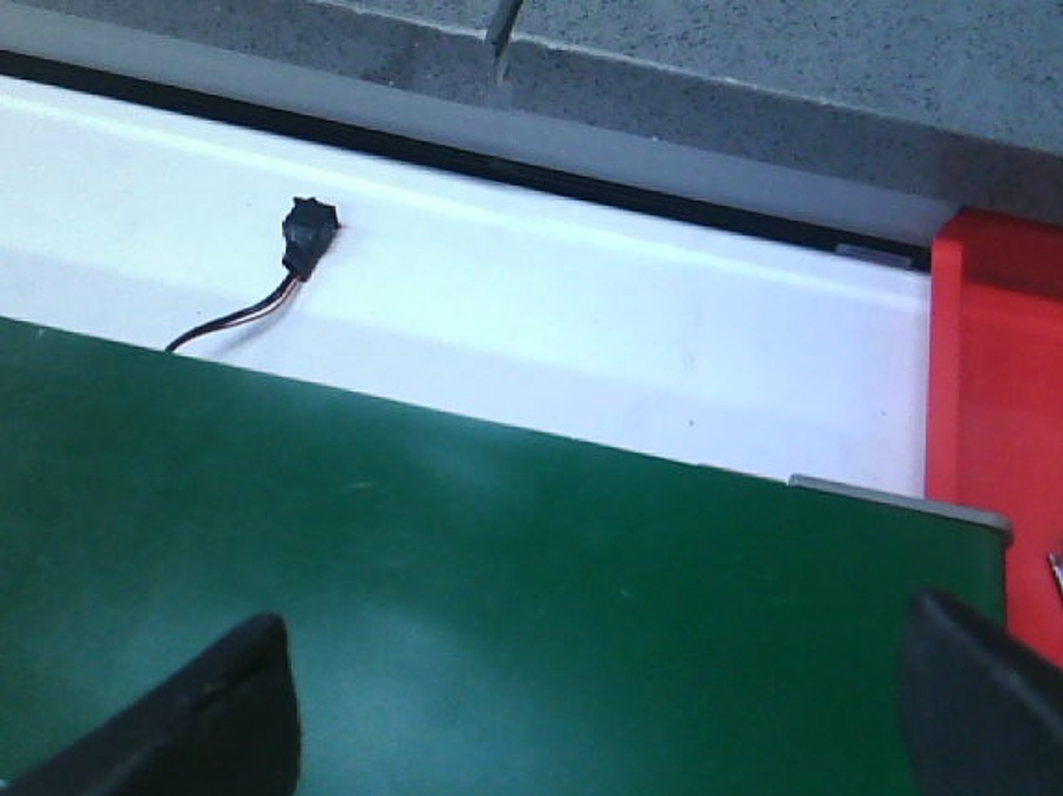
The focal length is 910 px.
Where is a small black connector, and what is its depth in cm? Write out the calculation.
Pixel: (310, 223)
Endpoints: (283, 227), (326, 247)
Size in pixels = sqrt((326 - 283)^2 + (247 - 227)^2) = 47 px
Real size: about 2.2 cm
Depth = focal length * real size / size in pixels = 910 * 2.2 / 47 = 42.6 cm
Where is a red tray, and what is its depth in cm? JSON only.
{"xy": [1058, 398], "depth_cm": 42.4}
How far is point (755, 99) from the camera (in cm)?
38.5
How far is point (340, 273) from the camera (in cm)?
43.5
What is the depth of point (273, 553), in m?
0.295
